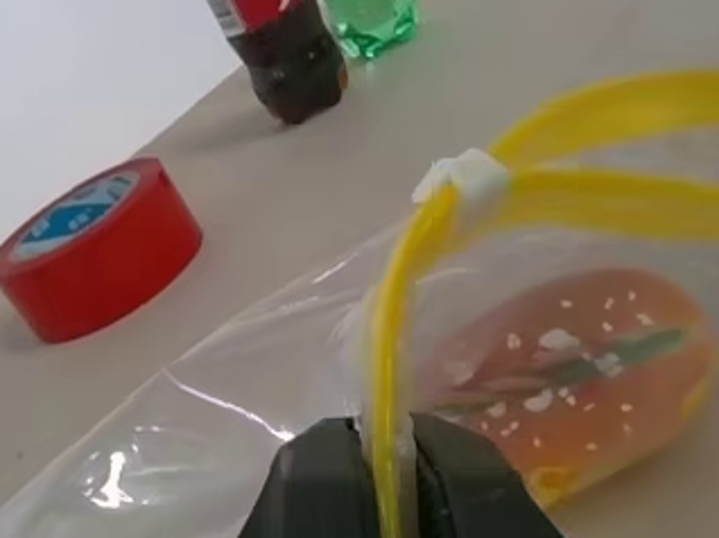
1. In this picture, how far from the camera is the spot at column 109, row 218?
448 millimetres
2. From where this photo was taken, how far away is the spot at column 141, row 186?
466 millimetres
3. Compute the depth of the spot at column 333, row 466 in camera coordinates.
78 millimetres
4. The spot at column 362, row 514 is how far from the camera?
73 millimetres
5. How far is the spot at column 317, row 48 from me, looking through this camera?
563 millimetres
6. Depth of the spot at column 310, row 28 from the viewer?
556 millimetres
